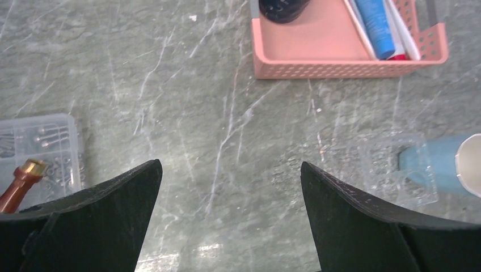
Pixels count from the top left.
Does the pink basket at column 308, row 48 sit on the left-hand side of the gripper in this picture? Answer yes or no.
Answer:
no
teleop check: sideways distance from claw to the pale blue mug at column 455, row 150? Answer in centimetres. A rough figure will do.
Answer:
right by 28 cm
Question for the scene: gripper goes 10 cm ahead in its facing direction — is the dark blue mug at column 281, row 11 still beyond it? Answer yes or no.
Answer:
yes
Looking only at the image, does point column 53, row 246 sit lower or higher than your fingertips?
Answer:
lower
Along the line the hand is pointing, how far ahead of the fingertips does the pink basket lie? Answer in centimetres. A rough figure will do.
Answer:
~31 cm
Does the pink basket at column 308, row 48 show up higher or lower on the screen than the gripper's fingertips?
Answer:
higher
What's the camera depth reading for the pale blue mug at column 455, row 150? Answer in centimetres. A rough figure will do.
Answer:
~31 cm
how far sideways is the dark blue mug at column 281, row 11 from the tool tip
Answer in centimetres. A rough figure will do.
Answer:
right by 7 cm
